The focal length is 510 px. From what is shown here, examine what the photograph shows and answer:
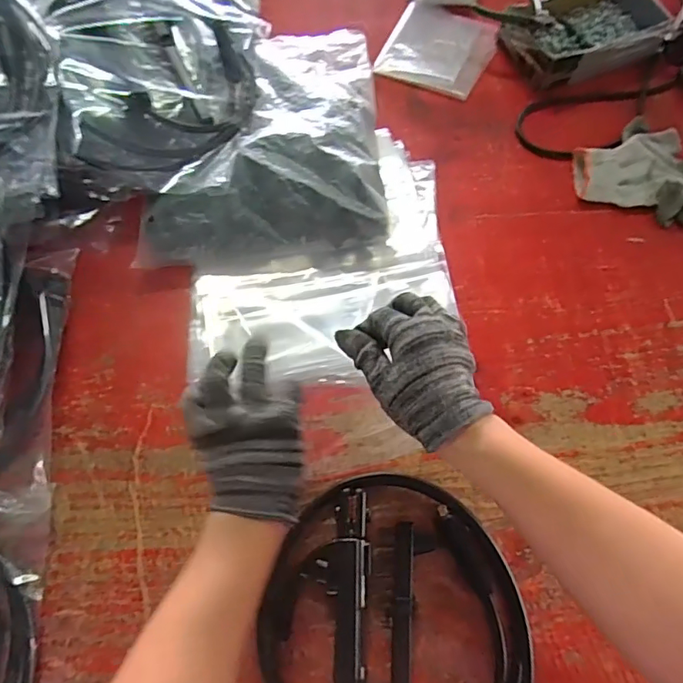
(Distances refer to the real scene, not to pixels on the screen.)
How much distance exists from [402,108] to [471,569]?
1.890 feet

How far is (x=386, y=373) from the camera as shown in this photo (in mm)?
360

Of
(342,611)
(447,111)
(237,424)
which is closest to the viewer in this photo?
(237,424)

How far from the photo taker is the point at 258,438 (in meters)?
0.37

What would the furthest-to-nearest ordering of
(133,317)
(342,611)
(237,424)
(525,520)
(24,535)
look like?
(133,317) → (24,535) → (342,611) → (237,424) → (525,520)

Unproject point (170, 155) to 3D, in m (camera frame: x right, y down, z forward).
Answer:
(-0.195, -0.211, 0.601)

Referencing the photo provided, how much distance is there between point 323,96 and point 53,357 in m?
0.42

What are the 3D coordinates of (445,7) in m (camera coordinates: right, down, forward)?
(0.151, -0.484, 0.764)

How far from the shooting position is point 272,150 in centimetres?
57.9

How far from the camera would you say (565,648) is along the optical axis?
16.41 inches

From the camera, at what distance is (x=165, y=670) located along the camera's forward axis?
289 mm

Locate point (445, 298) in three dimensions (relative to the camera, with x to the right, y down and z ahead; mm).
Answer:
(110, -45, 545)

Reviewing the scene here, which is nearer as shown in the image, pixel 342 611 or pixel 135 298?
pixel 342 611

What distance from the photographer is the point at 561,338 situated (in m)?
0.54

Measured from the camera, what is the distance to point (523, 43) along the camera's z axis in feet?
2.32

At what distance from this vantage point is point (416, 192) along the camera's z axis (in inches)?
24.98

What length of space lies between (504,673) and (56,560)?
1.291 feet

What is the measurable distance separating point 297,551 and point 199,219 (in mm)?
357

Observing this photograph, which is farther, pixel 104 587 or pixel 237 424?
pixel 104 587

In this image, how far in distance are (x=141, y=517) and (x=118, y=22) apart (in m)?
0.54

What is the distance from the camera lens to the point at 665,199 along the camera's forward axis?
602 millimetres

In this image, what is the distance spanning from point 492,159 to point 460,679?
1.888ft

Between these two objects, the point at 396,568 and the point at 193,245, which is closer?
the point at 396,568
